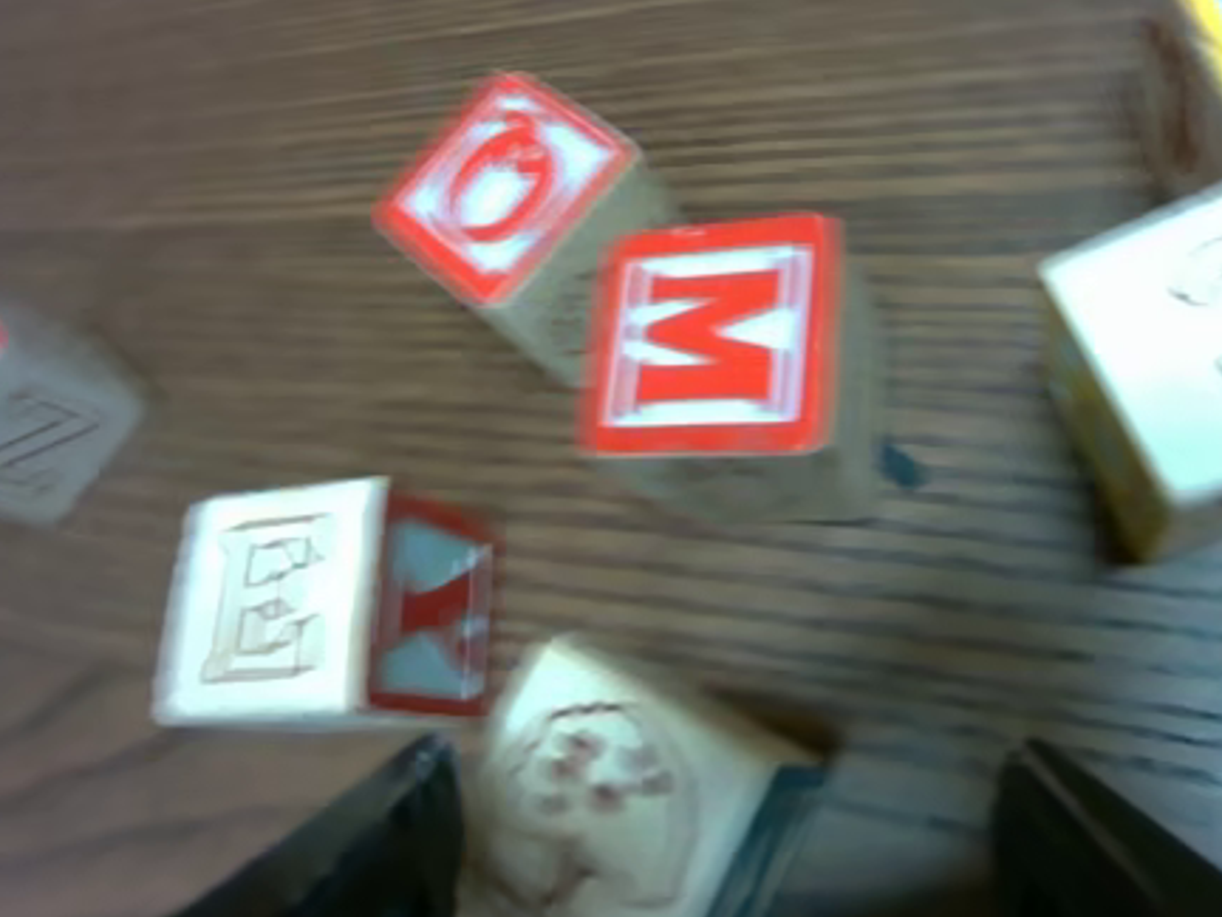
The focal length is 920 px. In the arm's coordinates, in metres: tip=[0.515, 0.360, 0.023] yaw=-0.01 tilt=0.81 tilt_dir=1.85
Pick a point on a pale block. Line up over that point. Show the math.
Pale block: pixel (332, 573)
Where the gripper would land: (722, 789)
Error right in the picture ≈ -0.050 m
Error up in the picture ≈ 0.024 m
Picture right, in the arm's axes = (cos(yaw), sin(yaw)) = (cos(-0.01), sin(-0.01)) = (1.000, -0.010)
Picture up, in the arm's axes = (-sin(yaw), cos(yaw)) = (0.010, 1.000)
Move = error right * picture right + error up * picture up = -0.050 * (1.000, -0.010) + 0.024 * (0.010, 1.000) = (-0.050, 0.025) m
New position = tip + move = (0.515, 0.360) + (-0.050, 0.025) = (0.465, 0.385) m
Distance to move = sqrt((-0.050)^2 + 0.025^2) = 0.056 m
Lined up to begin with (within 0.02 m)? 0.056 >= 0.02, so no
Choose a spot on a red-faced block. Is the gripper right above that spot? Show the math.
Red-faced block: pixel (527, 188)
Where the gripper would land: (722, 789)
Error right in the picture ≈ -0.027 m
Error up in the picture ≈ 0.077 m
Picture right, in the arm's axes = (cos(yaw), sin(yaw)) = (cos(-0.01), sin(-0.01)) = (1.000, -0.010)
Picture up, in the arm's axes = (-sin(yaw), cos(yaw)) = (0.010, 1.000)
Move = error right * picture right + error up * picture up = -0.027 * (1.000, -0.010) + 0.077 * (0.010, 1.000) = (-0.026, 0.077) m
New position = tip + move = (0.515, 0.360) + (-0.026, 0.077) = (0.489, 0.437) m
Distance to move = sqrt((-0.026)^2 + 0.077^2) = 0.081 m
Lined up (within 0.02 m)? 0.081 >= 0.02, so no
